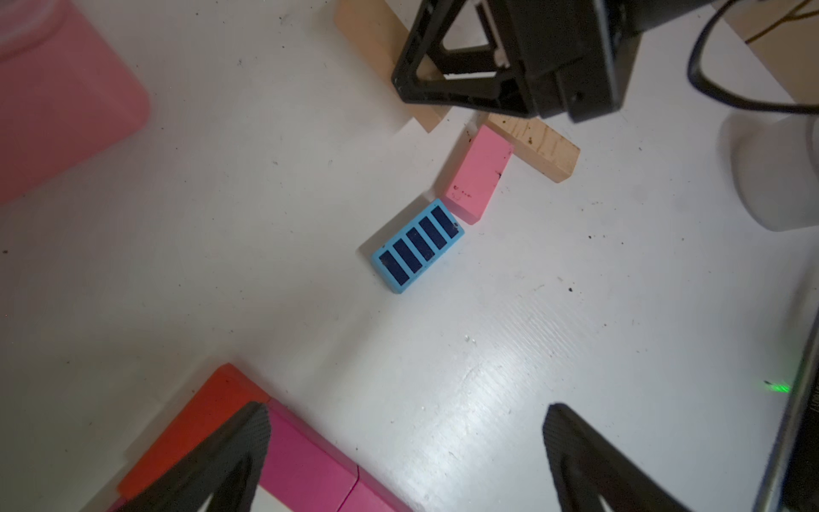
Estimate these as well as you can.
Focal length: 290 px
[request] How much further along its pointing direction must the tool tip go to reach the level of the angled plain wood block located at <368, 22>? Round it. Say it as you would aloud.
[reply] fourteen centimetres
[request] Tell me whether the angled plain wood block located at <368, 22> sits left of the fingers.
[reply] yes
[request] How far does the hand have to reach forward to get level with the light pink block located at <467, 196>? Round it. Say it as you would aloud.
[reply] twelve centimetres
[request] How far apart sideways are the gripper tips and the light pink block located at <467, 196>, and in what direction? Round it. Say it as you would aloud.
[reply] right by four centimetres
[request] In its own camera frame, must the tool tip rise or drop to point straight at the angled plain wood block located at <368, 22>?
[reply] up
